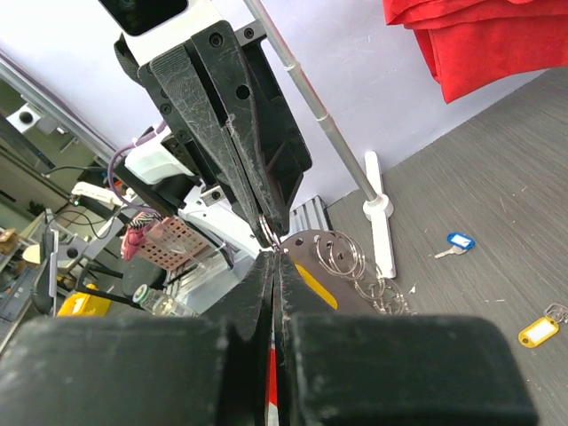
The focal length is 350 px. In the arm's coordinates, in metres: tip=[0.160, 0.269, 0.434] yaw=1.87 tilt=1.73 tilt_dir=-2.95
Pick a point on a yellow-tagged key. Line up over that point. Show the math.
Yellow-tagged key: at (545, 327)
Where the gripper would land: below the picture
Gap right in the picture ≈ 0.121 m
Gap up in the picture ≈ 0.142 m
Picture right, in the arm's axes = (cos(yaw), sin(yaw)) = (cos(1.87), sin(1.87)) = (-0.295, 0.956)
Picture up, in the arm's axes = (-sin(yaw), cos(yaw)) = (-0.956, -0.295)
Move = gap right * picture right + gap up * picture up = 0.121 * (-0.295, 0.956) + 0.142 * (-0.956, -0.295) = (-0.171, 0.074) m
New position = tip + move = (0.160, 0.269) + (-0.171, 0.074) = (-0.011, 0.343) m
Distance to move = sqrt((-0.171)^2 + 0.074^2) = 0.186 m
Already lined up (within 0.02 m)? 0.186 >= 0.02, so no
